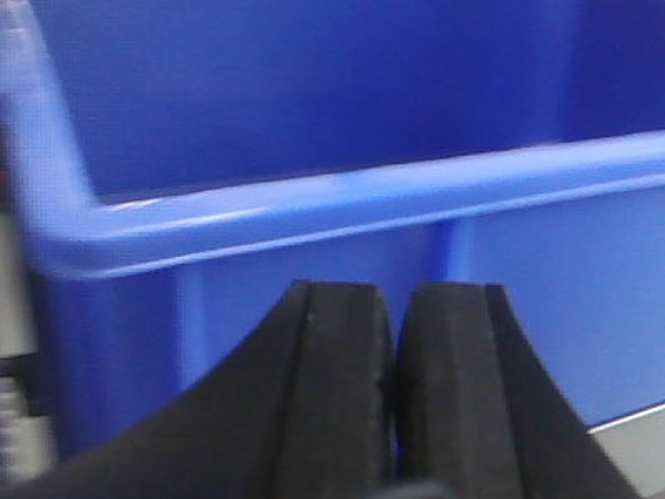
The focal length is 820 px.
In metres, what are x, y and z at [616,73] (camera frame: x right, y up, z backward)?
(0.228, 0.141, -0.637)

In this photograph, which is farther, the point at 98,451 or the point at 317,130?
the point at 317,130

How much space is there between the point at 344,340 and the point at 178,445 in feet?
0.091

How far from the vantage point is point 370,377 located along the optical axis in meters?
0.092

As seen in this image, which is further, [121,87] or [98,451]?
[121,87]

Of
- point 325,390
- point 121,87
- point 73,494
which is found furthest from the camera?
point 121,87

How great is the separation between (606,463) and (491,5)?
1.988 feet

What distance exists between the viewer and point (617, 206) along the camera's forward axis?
344 millimetres

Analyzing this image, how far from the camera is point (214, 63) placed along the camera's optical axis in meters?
0.571

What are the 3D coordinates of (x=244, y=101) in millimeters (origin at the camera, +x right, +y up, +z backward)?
(-64, 108, -593)

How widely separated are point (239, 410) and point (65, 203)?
0.190m

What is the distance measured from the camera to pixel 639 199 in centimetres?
34.9

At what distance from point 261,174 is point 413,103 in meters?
0.136

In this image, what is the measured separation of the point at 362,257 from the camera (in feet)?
0.924

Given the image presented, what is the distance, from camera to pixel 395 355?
105 millimetres

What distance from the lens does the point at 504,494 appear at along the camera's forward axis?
73 mm

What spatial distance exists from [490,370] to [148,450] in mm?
39

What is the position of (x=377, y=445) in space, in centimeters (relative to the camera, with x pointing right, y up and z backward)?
(0.4, -1.9, -8.3)

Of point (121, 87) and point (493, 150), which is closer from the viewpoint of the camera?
point (121, 87)

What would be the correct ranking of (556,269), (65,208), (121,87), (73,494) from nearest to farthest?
(73,494), (65,208), (556,269), (121,87)

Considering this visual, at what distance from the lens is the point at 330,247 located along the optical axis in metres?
0.278

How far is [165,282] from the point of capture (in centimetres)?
26.1

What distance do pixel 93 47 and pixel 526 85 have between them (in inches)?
13.93
